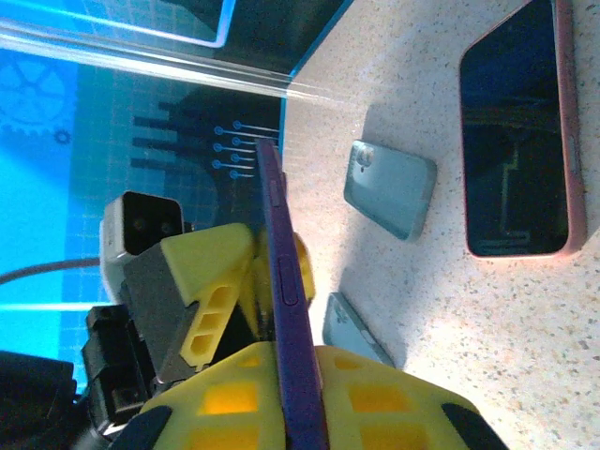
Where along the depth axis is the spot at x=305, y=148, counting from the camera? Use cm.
about 63.1 cm
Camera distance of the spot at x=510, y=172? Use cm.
about 21.8 cm
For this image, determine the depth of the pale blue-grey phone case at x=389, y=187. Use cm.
about 35.9 cm
